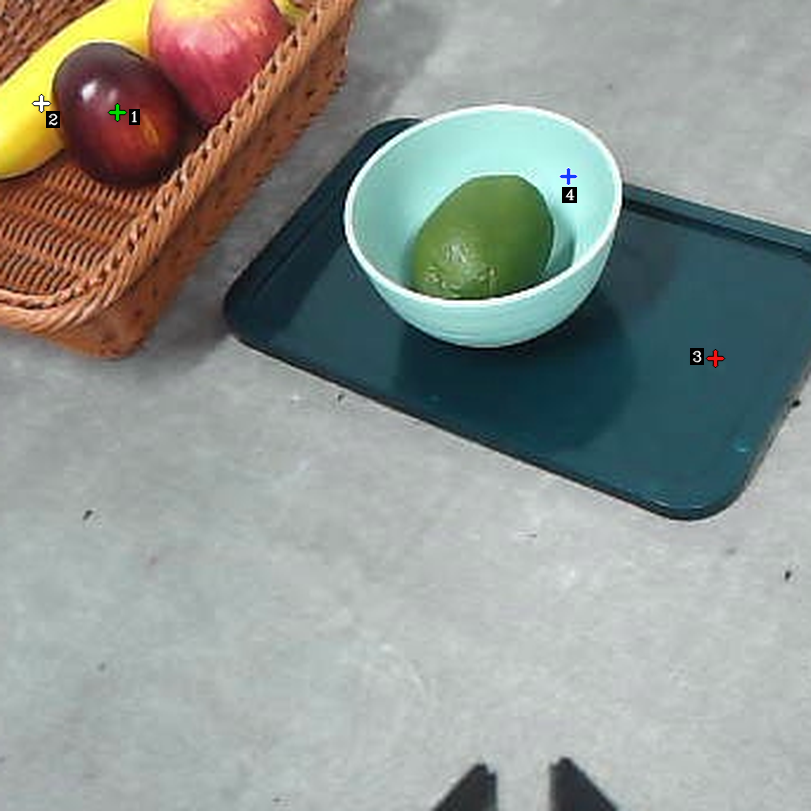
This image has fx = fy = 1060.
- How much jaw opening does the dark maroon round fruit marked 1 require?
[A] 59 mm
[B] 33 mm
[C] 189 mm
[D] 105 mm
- [A]
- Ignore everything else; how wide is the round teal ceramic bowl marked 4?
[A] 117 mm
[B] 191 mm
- [A]
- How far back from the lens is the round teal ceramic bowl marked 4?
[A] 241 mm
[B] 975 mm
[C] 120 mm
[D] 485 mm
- [D]
